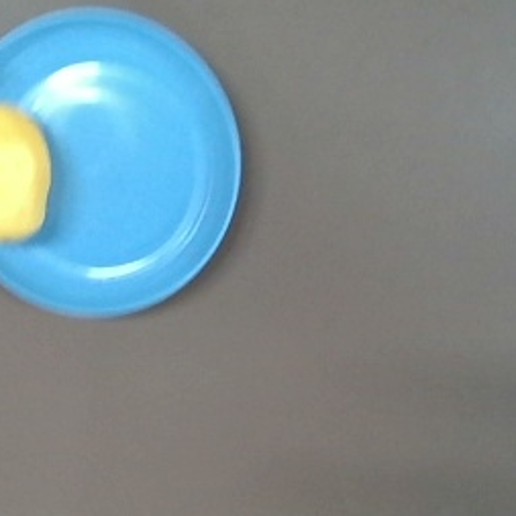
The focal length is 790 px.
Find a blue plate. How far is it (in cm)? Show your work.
Pixel: (135, 117)
Edge pixels: (92, 9), (92, 315)
Span in the image = 315 - 9 = 306 px
True span ≈ 20.4 cm
Distance = focal length · true span / span in the image = 790 · 20.4 / 306 = 52.7 cm
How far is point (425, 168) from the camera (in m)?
0.530
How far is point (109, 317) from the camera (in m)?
0.573
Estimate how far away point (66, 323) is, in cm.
57.7
